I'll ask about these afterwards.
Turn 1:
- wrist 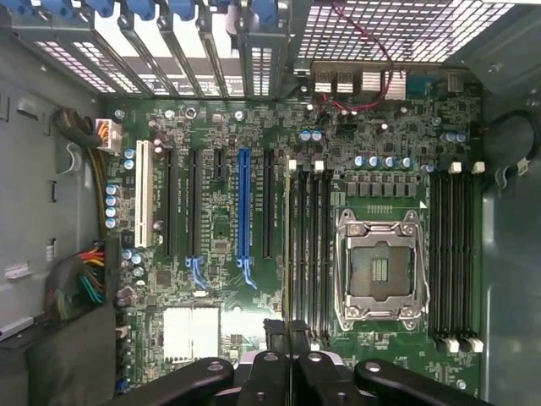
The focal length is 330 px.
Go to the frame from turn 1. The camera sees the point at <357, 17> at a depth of 19.0 centimeters.
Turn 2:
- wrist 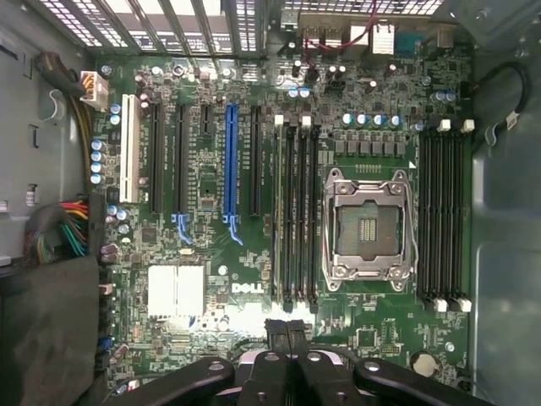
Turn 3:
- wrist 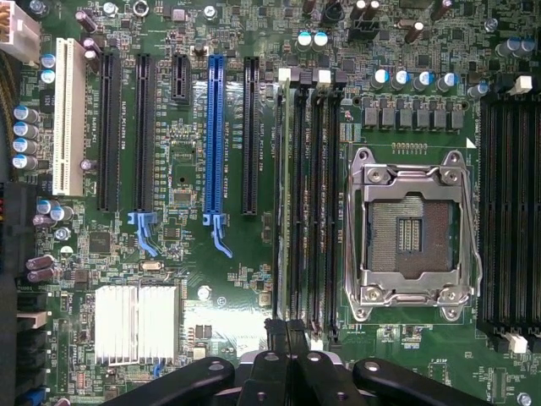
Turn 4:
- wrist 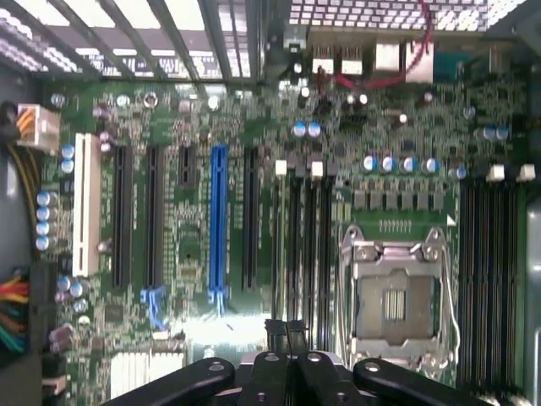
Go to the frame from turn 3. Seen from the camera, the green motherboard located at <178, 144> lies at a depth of 19.9 centimeters.
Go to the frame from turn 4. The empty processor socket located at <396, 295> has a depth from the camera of 22.1 centimeters.
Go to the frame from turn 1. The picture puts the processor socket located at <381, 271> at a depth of 28.3 centimeters.
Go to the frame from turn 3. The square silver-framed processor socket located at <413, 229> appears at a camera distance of 20.1 centimeters.
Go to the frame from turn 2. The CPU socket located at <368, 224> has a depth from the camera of 28.5 centimeters.
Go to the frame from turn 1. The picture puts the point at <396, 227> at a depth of 28.4 centimeters.
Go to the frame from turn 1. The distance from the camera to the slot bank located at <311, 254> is 28.2 centimeters.
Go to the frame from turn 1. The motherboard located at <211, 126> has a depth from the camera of 28.2 centimeters.
